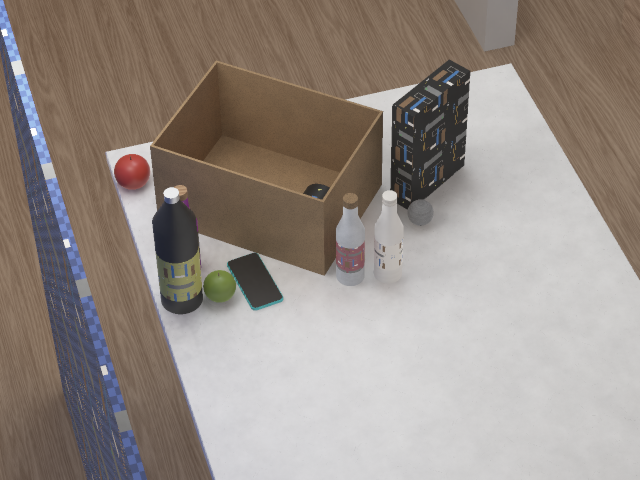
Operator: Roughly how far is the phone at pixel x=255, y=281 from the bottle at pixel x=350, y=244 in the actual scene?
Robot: 23 cm
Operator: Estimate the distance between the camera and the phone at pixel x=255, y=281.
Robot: 373 cm
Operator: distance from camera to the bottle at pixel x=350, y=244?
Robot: 364 cm
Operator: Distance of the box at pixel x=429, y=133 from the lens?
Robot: 377 cm
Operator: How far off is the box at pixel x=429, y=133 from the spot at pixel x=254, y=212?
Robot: 41 cm
